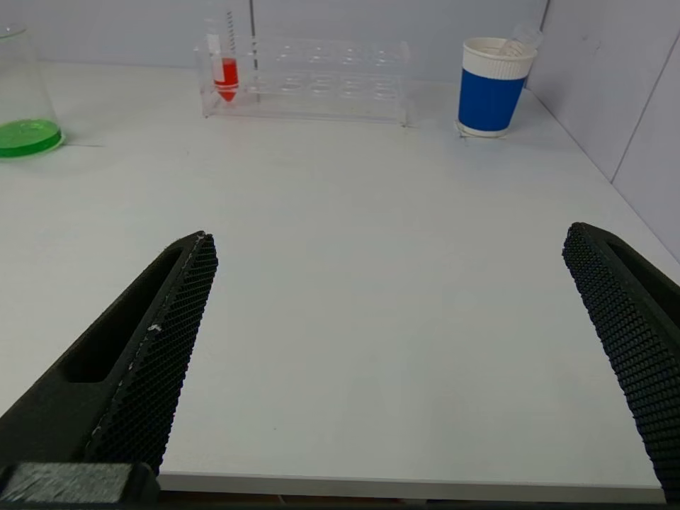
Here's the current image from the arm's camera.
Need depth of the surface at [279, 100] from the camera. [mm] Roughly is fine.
About 556 mm.
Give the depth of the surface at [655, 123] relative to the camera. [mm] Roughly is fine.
386 mm from the camera.
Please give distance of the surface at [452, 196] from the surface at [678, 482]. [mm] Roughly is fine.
About 353 mm.
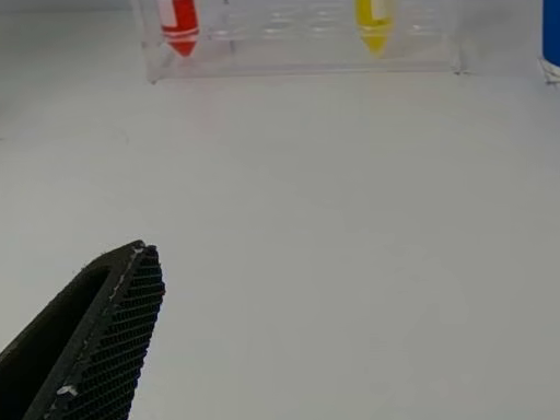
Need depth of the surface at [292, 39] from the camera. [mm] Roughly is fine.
About 568 mm.
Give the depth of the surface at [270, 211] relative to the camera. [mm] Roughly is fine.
396 mm from the camera.
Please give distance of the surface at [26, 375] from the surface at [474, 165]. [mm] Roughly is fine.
About 355 mm.
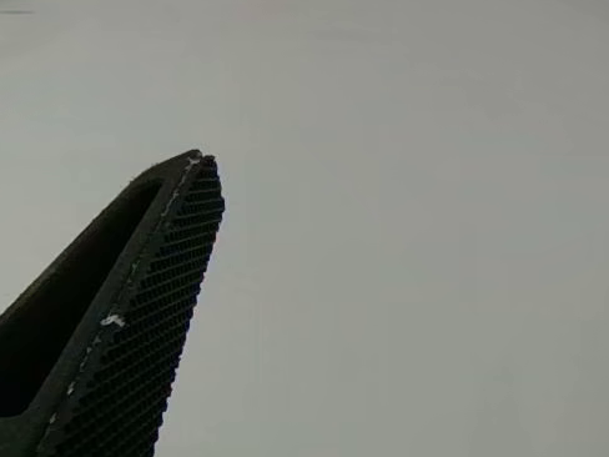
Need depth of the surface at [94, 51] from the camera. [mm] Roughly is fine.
About 458 mm.
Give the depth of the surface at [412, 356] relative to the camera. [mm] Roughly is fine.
273 mm from the camera.
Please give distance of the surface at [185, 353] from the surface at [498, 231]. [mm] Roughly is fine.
About 126 mm.
